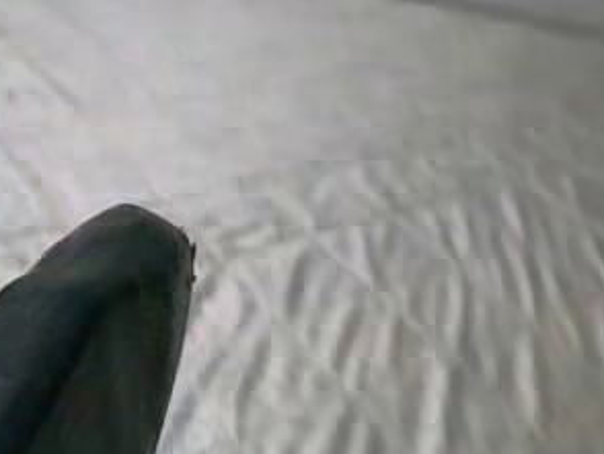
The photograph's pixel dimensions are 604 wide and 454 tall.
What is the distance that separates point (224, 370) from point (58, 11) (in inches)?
28.46

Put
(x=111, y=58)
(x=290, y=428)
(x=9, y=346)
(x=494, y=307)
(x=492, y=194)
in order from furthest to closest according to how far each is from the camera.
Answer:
1. (x=111, y=58)
2. (x=492, y=194)
3. (x=494, y=307)
4. (x=290, y=428)
5. (x=9, y=346)

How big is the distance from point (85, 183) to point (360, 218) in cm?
26.8

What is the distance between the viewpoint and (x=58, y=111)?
0.950 m

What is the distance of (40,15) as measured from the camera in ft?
3.816

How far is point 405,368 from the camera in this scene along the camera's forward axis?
66.6cm

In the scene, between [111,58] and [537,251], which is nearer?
[537,251]

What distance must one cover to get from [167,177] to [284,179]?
0.117 meters

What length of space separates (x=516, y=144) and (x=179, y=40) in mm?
471

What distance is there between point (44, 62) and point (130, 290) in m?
1.028

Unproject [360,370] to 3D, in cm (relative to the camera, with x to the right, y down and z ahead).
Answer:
(4.7, 11.3, 65.9)

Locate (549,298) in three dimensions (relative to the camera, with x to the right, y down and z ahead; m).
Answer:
(0.231, 0.067, 0.760)

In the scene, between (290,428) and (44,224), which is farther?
(44,224)

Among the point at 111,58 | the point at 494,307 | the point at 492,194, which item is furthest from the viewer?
the point at 111,58

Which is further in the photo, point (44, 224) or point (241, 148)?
point (241, 148)

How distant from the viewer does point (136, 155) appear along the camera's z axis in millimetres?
892

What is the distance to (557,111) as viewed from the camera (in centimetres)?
110.4

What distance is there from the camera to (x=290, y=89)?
1.065 m

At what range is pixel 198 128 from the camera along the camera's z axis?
0.953 meters

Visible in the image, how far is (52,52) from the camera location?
3.515 ft

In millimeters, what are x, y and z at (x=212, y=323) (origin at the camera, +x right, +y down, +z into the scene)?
(-70, 77, 689)

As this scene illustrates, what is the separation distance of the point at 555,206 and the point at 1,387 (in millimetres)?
886

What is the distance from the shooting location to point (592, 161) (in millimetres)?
996
